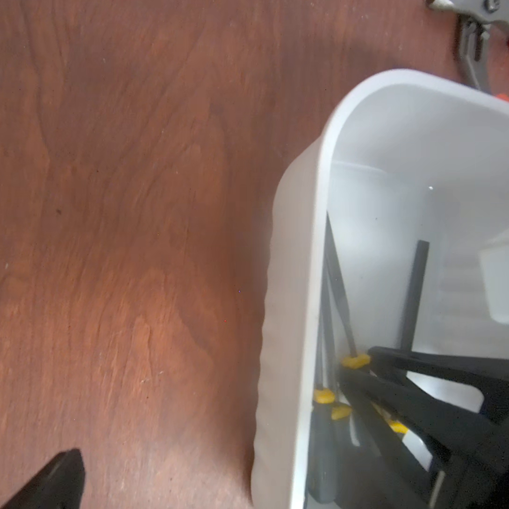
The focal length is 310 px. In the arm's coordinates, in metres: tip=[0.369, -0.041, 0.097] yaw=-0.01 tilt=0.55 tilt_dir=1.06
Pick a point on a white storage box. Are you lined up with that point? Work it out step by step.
White storage box: pixel (433, 162)
Going straight down, the gripper lands at: (173, 371)
Offset right in the image: about 0.169 m
Offset up in the image: about 0.120 m
Image right, in the arm's axes = (cos(yaw), sin(yaw)) = (cos(-0.01), sin(-0.01)) = (1.000, -0.010)
Image up, in the arm's axes = (-sin(yaw), cos(yaw)) = (0.010, 1.000)
Move = offset right * image right + offset up * image up = 0.169 * (1.000, -0.010) + 0.120 * (0.010, 1.000) = (0.170, 0.118) m
New position = tip + move = (0.369, -0.041) + (0.170, 0.118) = (0.539, 0.077) m
Distance to move = sqrt(0.170^2 + 0.118^2) = 0.207 m
Lined up (within 0.02 m)? 0.207 >= 0.02, so no
